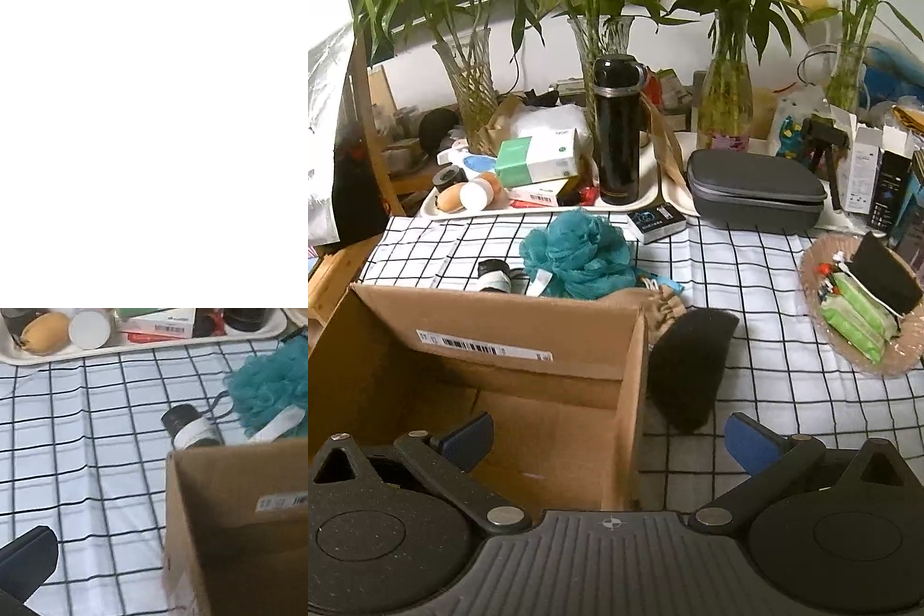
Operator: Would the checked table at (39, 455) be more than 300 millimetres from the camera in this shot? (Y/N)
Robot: Y
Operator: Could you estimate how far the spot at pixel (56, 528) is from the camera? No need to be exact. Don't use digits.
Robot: three hundred seventy-seven millimetres
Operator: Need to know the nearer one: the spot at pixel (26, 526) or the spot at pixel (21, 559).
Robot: the spot at pixel (21, 559)
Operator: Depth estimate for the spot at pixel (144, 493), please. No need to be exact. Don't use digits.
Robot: four hundred six millimetres
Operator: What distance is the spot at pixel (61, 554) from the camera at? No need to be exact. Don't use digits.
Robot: three hundred sixty-one millimetres
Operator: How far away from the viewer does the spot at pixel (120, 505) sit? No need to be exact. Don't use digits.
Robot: three hundred ninety-seven millimetres
